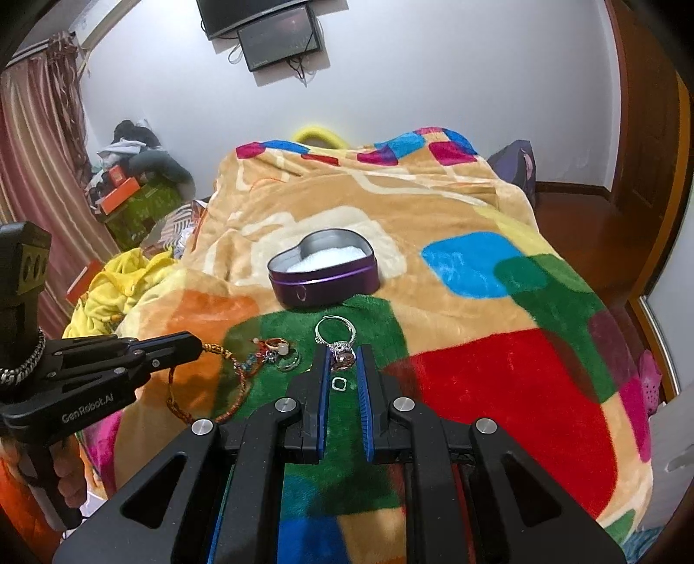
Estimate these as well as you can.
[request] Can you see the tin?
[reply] yes
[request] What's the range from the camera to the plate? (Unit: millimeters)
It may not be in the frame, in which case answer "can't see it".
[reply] can't see it
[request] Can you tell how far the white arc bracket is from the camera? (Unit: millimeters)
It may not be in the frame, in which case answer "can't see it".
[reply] can't see it
